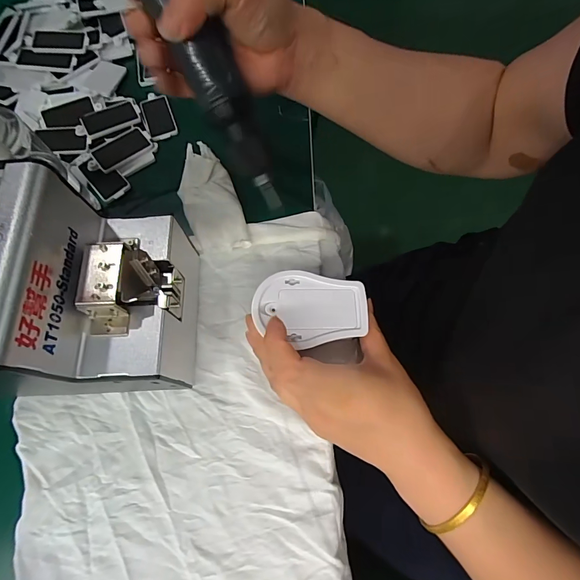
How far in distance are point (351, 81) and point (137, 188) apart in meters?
0.240

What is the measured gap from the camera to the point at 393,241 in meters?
1.127

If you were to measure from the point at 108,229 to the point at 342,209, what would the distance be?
873mm

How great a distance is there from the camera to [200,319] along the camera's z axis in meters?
0.328

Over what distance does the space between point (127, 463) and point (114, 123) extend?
0.349m

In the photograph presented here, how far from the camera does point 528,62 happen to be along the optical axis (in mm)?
280

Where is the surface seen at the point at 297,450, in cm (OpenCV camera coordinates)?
(0.6, 12.9, 28.5)

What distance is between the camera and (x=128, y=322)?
24.6 cm

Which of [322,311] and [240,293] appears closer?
[322,311]

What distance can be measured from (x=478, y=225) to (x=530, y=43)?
6.122 feet

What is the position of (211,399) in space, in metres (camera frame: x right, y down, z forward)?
(-0.067, 0.093, 0.303)

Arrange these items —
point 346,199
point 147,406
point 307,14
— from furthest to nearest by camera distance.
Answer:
point 346,199, point 147,406, point 307,14

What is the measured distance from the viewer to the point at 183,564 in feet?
0.859

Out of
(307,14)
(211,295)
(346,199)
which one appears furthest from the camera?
(346,199)

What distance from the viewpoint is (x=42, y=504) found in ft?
0.917

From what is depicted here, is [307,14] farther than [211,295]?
No

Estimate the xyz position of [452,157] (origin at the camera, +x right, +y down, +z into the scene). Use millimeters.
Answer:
(154, -125, 336)

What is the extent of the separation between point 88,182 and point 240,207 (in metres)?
0.171

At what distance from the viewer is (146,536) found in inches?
10.64

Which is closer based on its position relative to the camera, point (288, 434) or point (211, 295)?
point (288, 434)

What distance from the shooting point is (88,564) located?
0.265 metres

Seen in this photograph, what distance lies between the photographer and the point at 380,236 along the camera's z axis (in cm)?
112.0

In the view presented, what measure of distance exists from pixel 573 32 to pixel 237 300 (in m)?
0.318
